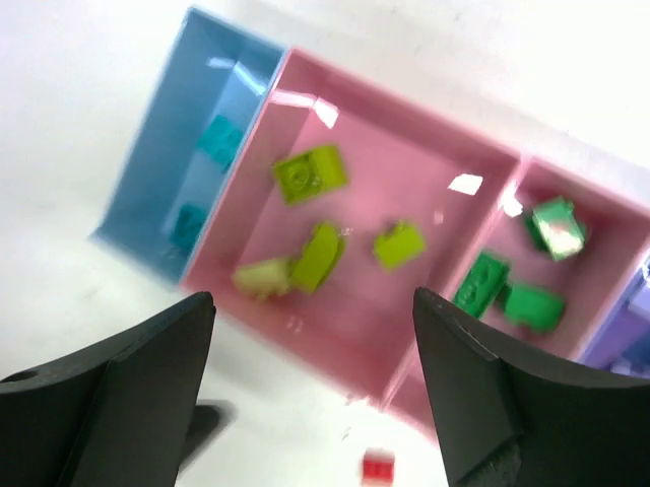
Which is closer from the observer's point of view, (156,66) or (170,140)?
(170,140)

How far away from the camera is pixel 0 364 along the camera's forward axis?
0.39 metres

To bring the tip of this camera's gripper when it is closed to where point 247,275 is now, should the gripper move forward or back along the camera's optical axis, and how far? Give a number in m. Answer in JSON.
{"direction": "forward", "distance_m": 0.124}

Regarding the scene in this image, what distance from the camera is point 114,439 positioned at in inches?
3.13

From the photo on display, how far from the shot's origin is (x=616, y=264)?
0.22 metres

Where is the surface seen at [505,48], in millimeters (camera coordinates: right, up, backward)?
(122, 136, -271)

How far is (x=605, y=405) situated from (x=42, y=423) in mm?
77

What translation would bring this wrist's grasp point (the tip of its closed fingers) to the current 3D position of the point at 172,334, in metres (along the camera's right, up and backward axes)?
(-0.037, -0.005, 0.040)

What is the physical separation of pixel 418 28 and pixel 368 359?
239mm

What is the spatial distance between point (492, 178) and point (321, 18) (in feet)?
0.56

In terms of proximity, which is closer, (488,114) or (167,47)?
(488,114)

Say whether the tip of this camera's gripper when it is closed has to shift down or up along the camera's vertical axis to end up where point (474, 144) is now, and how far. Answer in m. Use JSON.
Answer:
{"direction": "up", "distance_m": 0.078}

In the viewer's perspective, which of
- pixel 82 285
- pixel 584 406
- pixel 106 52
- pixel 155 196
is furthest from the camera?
pixel 82 285

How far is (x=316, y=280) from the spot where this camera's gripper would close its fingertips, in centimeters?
12.9

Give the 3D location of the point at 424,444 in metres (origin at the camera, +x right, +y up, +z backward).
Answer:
(0.074, -0.151, -0.304)

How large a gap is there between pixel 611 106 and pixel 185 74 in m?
0.28

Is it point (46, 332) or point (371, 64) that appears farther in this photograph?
point (46, 332)

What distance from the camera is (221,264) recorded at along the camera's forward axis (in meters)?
0.30

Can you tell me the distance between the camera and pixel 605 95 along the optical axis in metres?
0.26

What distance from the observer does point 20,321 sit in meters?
0.38

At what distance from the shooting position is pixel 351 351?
28.9 cm

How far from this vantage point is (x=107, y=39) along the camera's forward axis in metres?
0.34

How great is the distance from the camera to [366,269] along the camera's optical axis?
0.30 metres

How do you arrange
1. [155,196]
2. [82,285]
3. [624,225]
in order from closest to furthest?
[624,225]
[155,196]
[82,285]

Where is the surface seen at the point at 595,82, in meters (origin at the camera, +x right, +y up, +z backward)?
(0.177, 0.108, -0.261)

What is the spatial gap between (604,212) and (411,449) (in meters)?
0.21
